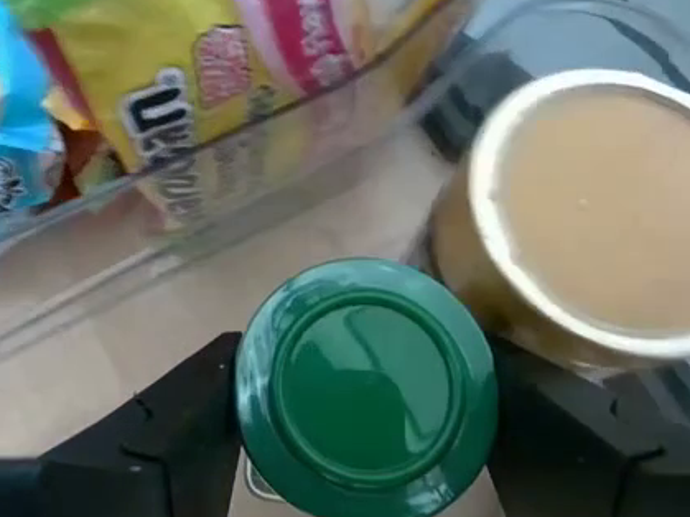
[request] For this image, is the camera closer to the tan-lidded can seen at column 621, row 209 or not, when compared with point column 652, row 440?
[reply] No.
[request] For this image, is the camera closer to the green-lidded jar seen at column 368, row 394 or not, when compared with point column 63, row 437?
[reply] Yes.
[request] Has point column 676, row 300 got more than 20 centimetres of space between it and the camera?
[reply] No.
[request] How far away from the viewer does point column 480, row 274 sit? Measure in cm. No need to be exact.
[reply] It's 10 centimetres away.
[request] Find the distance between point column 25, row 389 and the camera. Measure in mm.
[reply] 185 millimetres, roughly.
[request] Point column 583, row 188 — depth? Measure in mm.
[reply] It's roughly 103 millimetres from the lens.
